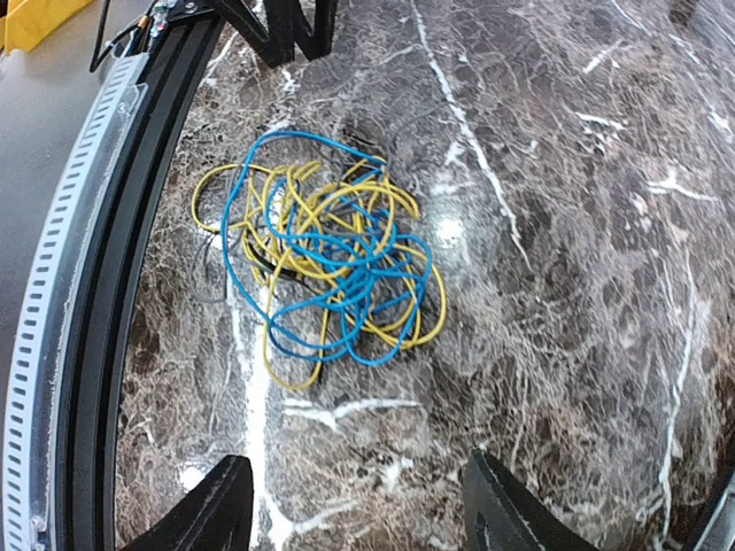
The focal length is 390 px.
I want to know how far the point at (645, 268) is from the camera.
Options: 10.4 cm | 19.7 cm
Answer: 19.7 cm
How far is the point at (238, 229) away from the point at (687, 302)?
Options: 28.8 cm | 51.3 cm
Answer: 28.8 cm
How far are the point at (645, 268) and the point at (674, 380) from each other?
Options: 3.3 cm | 7.1 cm
Answer: 7.1 cm
Please report the distance between the lens and the point at (238, 229).
Options: 23.6 cm | 39.2 cm
Answer: 23.6 cm
Camera distance of the point at (548, 311)?
Options: 94.4 cm | 19.8 cm | 206.3 cm | 43.2 cm
Answer: 19.8 cm
If I drew a straight line from the point at (355, 302) to the point at (272, 475), how long would it be?
Options: 24.6 cm | 6.6 cm | 10.3 cm | 15.9 cm
Answer: 10.3 cm
Along the viewing direction, how far away is the point at (687, 302)?
Options: 39.1 cm | 18.6 cm | 8.8 cm
Answer: 18.6 cm
Where along the depth axis is the point at (272, 475), counting from the camera?
Options: 12.8 cm | 18.6 cm | 27.1 cm | 39.6 cm
Answer: 18.6 cm
